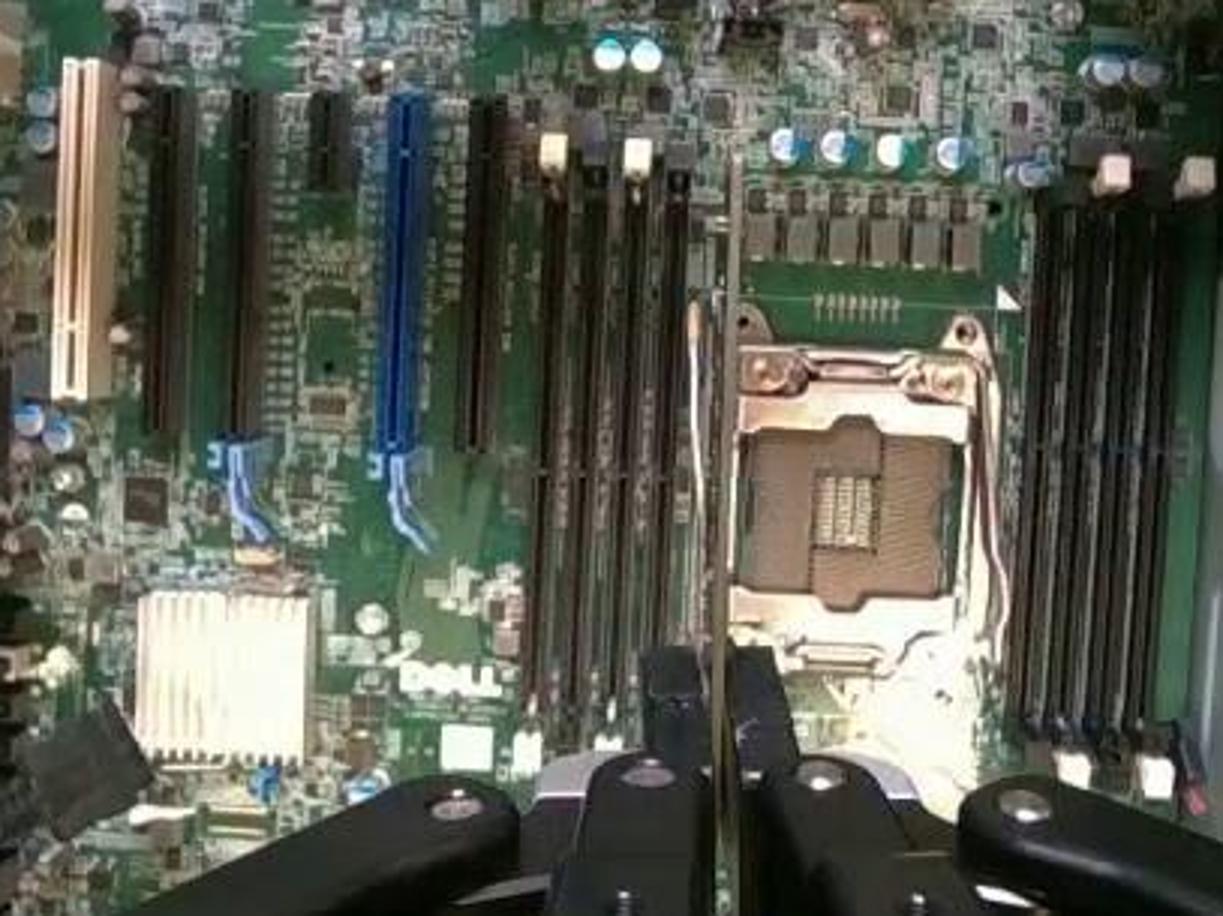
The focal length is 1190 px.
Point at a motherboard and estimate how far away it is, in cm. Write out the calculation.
Location: (473, 319)
Endpoints: (7, 436), (1202, 399)
Apparent span = √((1202 - 7)² + (436 - 399)²) = 1196 px
Physical span ≈ 30.8 cm
Depth = focal length · physical span / apparent span = 1190 · 30.8 / 1196 = 30.6 cm
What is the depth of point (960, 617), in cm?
29.9
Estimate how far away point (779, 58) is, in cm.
30.0
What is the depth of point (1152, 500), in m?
0.297
